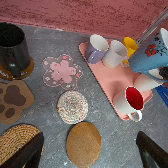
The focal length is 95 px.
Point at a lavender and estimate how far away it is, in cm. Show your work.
Location: (96, 49)
Edges: (86, 46), (105, 53)
Size in pixels = sqrt((105 - 86)^2 + (53 - 46)^2) = 20 px
Actual size ≈ 8.1 cm
Distance = focal length * actual size / size in pixels = 95 * 8.1 / 20 = 38.5 cm
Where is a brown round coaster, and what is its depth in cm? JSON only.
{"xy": [0, 71], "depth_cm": 27.9}
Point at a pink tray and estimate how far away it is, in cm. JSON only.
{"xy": [111, 78], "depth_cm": 44.6}
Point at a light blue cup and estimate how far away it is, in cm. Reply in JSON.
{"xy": [153, 51], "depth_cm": 22.4}
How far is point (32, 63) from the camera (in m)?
0.329
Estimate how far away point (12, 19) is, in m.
0.394
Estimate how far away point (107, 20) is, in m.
0.530
